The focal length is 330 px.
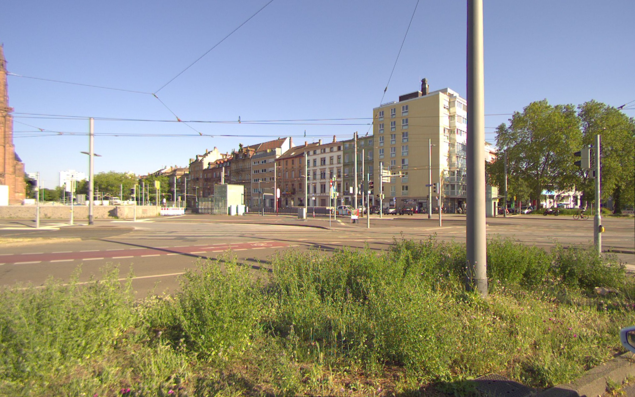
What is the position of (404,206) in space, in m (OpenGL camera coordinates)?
(14.59, -1.00, -56.38)

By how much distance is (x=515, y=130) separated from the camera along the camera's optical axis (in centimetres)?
5967

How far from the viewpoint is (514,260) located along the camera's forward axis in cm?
606

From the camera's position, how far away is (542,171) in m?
68.1

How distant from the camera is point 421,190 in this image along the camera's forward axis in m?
65.5

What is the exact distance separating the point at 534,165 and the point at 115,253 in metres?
63.7

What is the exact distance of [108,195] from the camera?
5372cm

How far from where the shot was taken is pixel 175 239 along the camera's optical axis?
13.4 metres

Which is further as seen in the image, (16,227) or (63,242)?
(16,227)

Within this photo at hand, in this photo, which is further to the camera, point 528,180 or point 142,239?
point 528,180

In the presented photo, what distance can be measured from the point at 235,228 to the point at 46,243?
31.6ft

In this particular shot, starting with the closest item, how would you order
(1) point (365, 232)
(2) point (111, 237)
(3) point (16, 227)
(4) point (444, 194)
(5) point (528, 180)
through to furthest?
(2) point (111, 237)
(1) point (365, 232)
(3) point (16, 227)
(5) point (528, 180)
(4) point (444, 194)

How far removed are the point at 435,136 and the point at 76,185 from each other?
57548 mm

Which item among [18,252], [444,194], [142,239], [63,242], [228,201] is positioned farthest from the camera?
[444,194]

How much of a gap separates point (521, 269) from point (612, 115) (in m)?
71.7

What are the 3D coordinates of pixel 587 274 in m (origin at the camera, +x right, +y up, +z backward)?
(4.93, -1.30, -5.99)

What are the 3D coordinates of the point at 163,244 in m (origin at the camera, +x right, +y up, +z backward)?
(-5.62, -1.52, -11.69)

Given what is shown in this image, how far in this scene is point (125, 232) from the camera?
1663 cm

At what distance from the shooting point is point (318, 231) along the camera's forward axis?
17554 mm

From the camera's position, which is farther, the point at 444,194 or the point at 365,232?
the point at 444,194

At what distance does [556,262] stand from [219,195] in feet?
146

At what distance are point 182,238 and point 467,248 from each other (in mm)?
12177

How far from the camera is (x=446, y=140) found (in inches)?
2614
